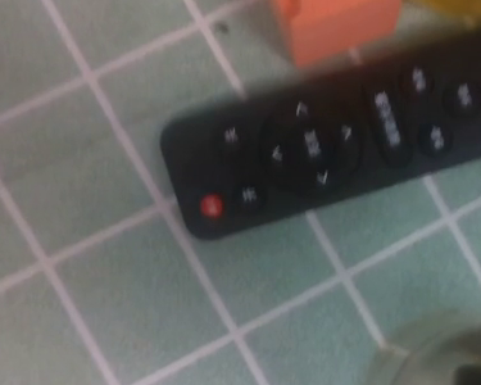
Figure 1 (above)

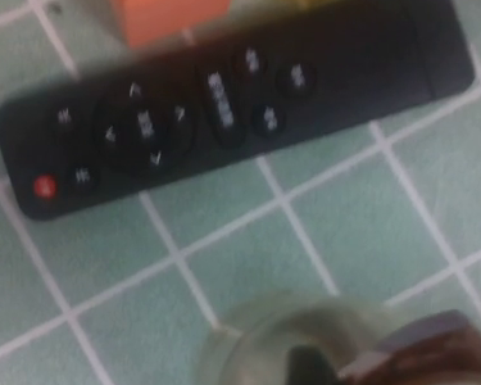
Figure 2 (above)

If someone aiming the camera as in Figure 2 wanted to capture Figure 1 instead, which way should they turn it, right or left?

left

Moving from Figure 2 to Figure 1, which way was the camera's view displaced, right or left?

left

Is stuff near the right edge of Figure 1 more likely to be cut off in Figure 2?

no

